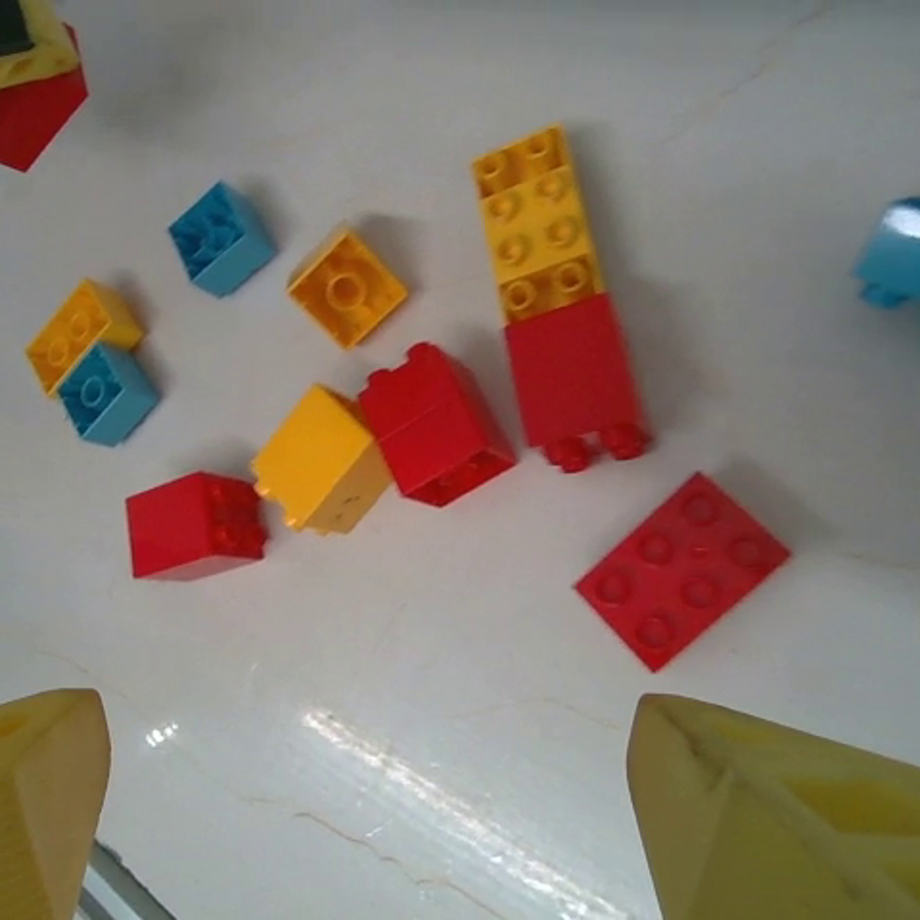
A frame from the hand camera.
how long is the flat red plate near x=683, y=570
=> Estimated 4.7 cm.
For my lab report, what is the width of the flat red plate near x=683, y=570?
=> I'd say 3.0 cm.
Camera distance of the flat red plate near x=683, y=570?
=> Roughly 20.1 cm from the viewpoint.
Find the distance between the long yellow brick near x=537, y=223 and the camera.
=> I'd estimate 23.8 cm.
